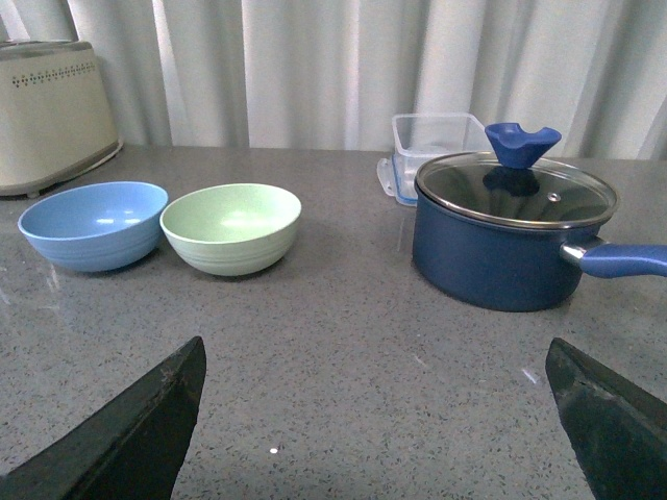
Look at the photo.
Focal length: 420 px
What distance separates the spot at x=115, y=206 from the camera, in cm? Answer in JSON.

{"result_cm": 46.9}

How far off is the spot at x=216, y=66 from whoever took this picture, in cm? Answer in JSON.

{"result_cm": 71.8}

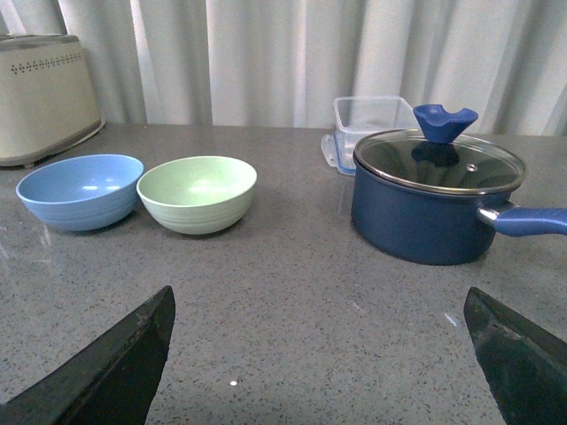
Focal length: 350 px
What distance separates the spot at x=516, y=35 from the camera, in cm? Answer in JSON.

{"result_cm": 65.5}

How far off is the spot at x=210, y=222 from whoever took this picture, in cm? Answer in JSON.

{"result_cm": 37.0}

